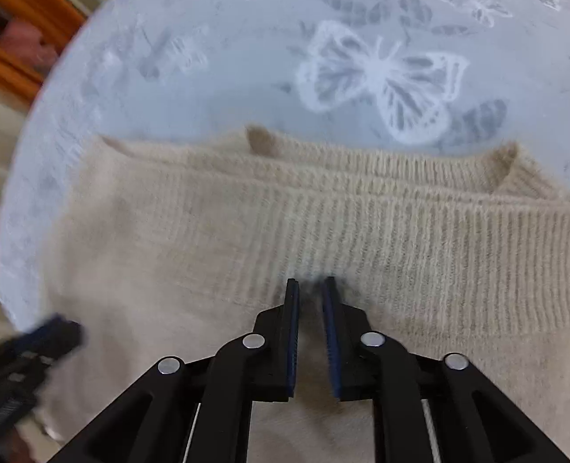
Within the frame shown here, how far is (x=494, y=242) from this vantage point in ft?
0.337

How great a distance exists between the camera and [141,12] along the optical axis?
0.881 ft

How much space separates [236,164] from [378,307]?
0.103m

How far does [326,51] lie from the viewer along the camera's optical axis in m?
0.156

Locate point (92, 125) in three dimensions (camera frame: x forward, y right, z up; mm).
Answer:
(225, -210, 109)

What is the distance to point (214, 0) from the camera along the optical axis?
0.700ft

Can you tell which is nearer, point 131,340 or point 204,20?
point 131,340

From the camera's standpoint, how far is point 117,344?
15.3cm

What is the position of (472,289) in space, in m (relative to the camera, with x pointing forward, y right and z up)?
(0.104, 0.086, -0.028)

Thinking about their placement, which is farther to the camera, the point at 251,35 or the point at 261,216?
the point at 251,35

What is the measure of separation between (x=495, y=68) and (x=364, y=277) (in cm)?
16.5

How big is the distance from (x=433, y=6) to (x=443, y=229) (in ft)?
0.610

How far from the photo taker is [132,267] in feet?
0.524

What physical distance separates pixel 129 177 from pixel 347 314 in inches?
6.49

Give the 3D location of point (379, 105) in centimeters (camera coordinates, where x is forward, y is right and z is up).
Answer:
(13.8, 5.3, 7.2)

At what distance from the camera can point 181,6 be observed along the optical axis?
0.231m

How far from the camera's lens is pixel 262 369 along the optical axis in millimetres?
73

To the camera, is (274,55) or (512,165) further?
(274,55)

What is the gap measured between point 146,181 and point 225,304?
9.7 cm

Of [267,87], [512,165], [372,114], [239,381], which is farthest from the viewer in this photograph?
[267,87]

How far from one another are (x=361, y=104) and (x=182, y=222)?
0.124m

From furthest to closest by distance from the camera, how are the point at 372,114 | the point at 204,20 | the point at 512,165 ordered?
the point at 204,20 → the point at 372,114 → the point at 512,165

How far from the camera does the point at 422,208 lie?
0.378ft
